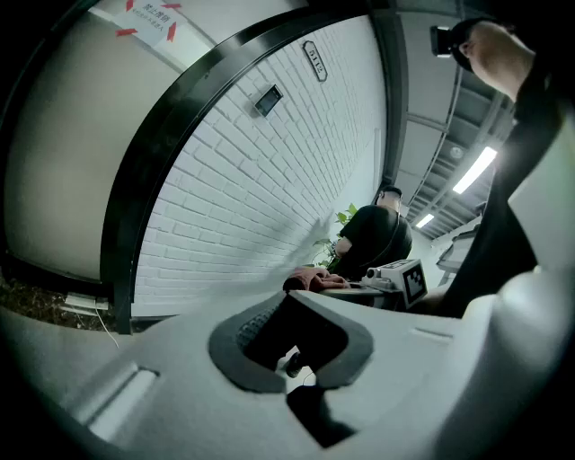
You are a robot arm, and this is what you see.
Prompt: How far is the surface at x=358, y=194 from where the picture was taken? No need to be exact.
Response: Approx. 209 centimetres

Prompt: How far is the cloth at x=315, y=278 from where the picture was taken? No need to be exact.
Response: Approx. 20 centimetres

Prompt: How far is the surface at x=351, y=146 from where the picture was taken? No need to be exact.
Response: Approx. 119 centimetres

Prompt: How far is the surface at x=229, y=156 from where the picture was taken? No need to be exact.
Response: Approx. 50 centimetres

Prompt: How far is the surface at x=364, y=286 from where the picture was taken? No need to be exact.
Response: Approx. 22 centimetres

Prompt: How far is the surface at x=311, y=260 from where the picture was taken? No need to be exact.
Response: Approx. 182 centimetres

